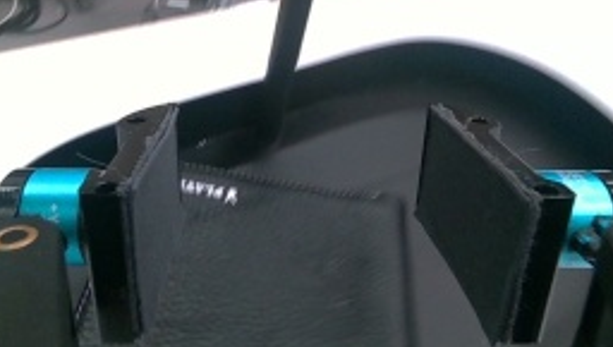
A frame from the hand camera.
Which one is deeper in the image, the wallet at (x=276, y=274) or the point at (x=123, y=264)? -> wallet at (x=276, y=274)
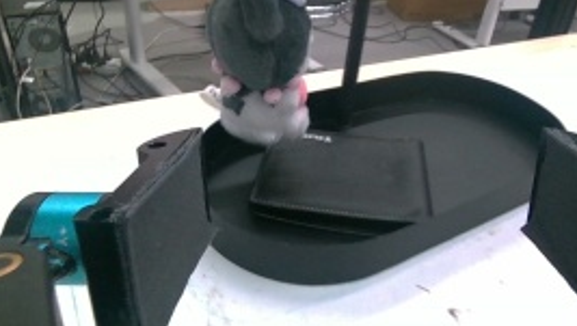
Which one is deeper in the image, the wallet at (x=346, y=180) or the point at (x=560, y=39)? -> point at (x=560, y=39)
